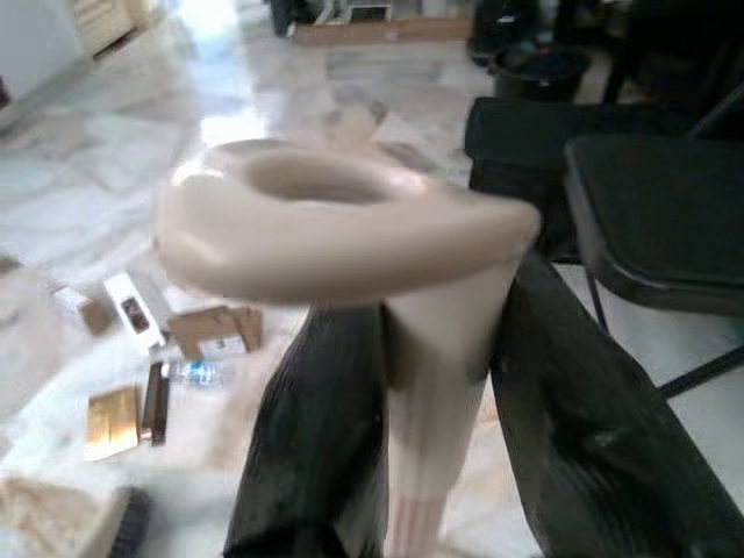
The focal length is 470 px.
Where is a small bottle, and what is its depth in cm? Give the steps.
Location: (192, 372)
Endpoints: (169, 374), (230, 374)
Size in pixels = 230 − 169 = 61 px
True size ≈ 12.5 cm
Distance = focal length × true size ÷ size in pixels = 470 × 12.5 ÷ 61 = 96.3 cm
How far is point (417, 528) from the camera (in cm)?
12.3
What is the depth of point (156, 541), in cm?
74.5
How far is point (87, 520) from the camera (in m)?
0.78
